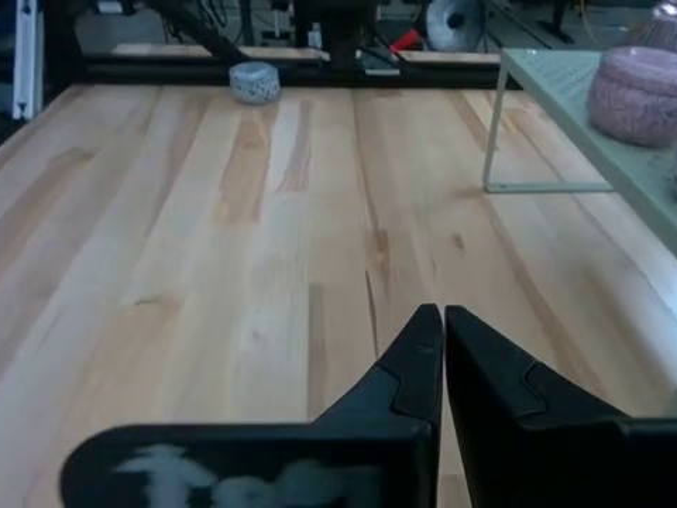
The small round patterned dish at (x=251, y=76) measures 5.9 cm across.
